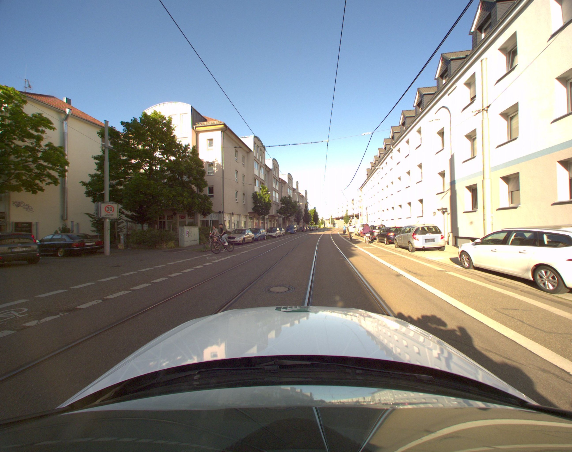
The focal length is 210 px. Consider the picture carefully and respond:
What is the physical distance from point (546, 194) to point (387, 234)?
369 inches

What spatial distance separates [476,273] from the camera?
6854mm

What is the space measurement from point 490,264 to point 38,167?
30864 millimetres

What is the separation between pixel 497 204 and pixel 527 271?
7279mm

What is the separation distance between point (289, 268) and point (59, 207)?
29.7 metres

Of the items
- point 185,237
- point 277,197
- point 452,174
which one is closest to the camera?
point 452,174

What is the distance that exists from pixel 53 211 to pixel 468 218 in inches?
1467

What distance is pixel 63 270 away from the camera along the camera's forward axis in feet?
26.6

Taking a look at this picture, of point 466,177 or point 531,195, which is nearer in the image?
point 531,195

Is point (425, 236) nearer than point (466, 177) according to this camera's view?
Yes

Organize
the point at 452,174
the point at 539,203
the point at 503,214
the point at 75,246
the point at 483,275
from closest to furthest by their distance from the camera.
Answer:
1. the point at 483,275
2. the point at 539,203
3. the point at 503,214
4. the point at 75,246
5. the point at 452,174

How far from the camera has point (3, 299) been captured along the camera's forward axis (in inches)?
192

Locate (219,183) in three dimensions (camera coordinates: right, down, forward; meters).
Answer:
(-8.02, -4.68, 24.33)

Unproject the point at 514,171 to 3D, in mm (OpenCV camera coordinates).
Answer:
(10132, -2374, 9649)

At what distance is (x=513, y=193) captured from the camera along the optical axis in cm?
1045

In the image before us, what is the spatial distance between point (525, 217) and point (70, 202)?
38146 mm

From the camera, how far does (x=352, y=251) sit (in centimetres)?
1265

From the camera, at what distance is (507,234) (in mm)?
6029

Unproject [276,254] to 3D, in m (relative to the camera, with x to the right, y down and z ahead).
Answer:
(-0.73, 1.64, 11.89)

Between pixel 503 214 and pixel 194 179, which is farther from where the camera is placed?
pixel 194 179

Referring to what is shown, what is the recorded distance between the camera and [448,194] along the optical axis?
1489cm

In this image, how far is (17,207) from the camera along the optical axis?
802 inches

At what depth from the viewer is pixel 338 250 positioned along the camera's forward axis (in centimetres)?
1357
